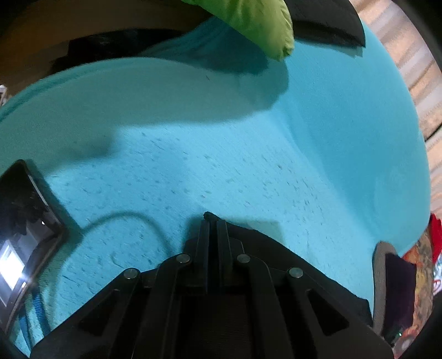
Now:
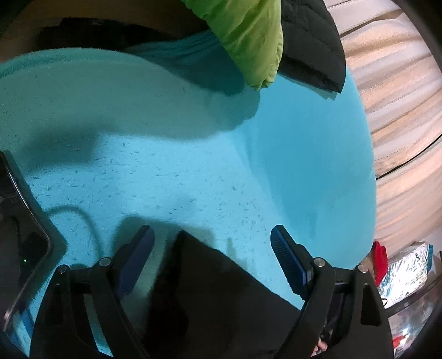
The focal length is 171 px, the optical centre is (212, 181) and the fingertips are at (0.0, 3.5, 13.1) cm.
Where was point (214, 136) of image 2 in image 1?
[251, 116]
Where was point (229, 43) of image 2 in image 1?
[231, 17]
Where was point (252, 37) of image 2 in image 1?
[250, 6]
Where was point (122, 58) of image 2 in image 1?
[134, 61]
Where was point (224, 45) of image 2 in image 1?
[229, 23]
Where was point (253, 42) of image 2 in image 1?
[253, 10]
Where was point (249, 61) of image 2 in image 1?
[259, 32]
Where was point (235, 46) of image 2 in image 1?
[238, 19]
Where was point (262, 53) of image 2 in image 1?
[267, 18]
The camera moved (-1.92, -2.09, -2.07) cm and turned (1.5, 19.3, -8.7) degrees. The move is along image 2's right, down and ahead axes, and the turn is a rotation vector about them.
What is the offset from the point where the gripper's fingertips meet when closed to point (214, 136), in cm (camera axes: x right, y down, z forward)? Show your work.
Same point in image 1: (251, 116)
Lens distortion: too large to triangulate
Estimated depth: about 33.6 cm
Right of the camera: about 0.5 cm
Down from the camera: about -9.1 cm
Offset = (right, down, depth) - fingertips = (0.5, -9.1, 33.6) - (0.0, 3.5, 13.1) = (0.5, -12.6, 20.5) cm
Between the fingers? no
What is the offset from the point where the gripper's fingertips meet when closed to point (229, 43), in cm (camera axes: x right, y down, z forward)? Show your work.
Same point in image 1: (231, 17)
Lens distortion: too large to triangulate
Estimated depth: about 19.3 cm
Right of the camera: about 2.7 cm
Down from the camera: about -20.6 cm
Offset = (right, down, depth) - fingertips = (2.7, -20.6, 19.3) - (0.0, 3.5, 13.1) = (2.7, -24.1, 6.2) cm
Between the fingers? no
